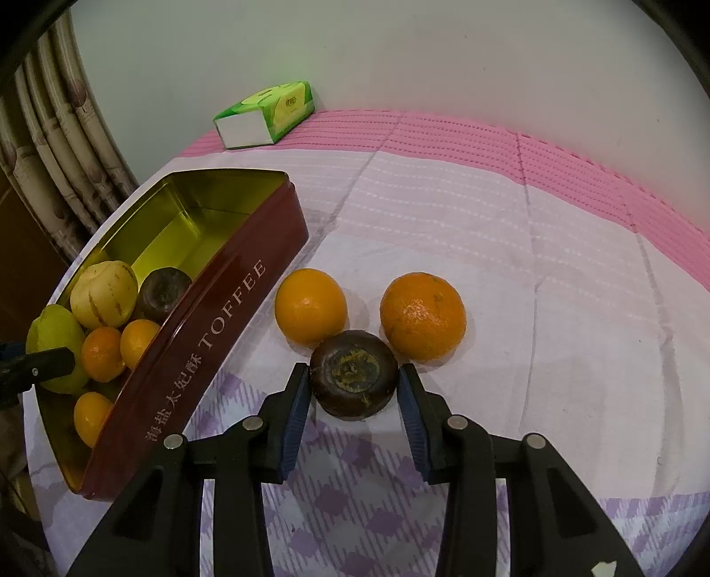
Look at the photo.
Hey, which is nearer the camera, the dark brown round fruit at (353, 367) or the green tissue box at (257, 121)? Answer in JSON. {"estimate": "dark brown round fruit"}
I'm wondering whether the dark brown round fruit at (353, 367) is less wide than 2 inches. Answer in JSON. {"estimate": true}
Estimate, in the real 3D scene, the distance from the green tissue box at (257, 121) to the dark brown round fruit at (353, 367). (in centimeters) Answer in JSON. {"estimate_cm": 33.6}
